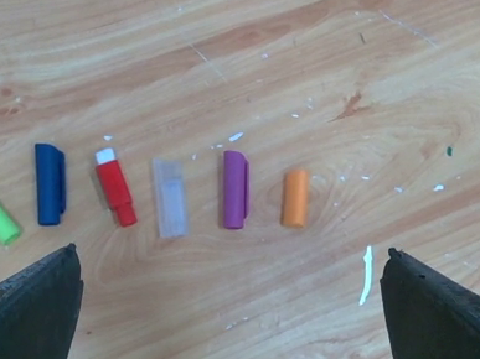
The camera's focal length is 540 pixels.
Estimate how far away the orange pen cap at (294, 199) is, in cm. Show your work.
True size ≈ 3.1 cm
Edges: (293, 227), (297, 170)
Size in the image = √((297 − 293)² + (227 − 170)²) = 57 px
Depth = focal length × true size ÷ size in the image = 540 × 3.1 ÷ 57 = 29.4 cm
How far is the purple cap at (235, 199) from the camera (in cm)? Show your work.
True size ≈ 4.1 cm
Edges: (235, 151), (235, 228)
Size in the image = 228 − 151 = 77 px
Depth = focal length × true size ÷ size in the image = 540 × 4.1 ÷ 77 = 28.8 cm
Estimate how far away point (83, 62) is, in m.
0.296
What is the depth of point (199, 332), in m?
0.277
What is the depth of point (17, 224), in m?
0.271
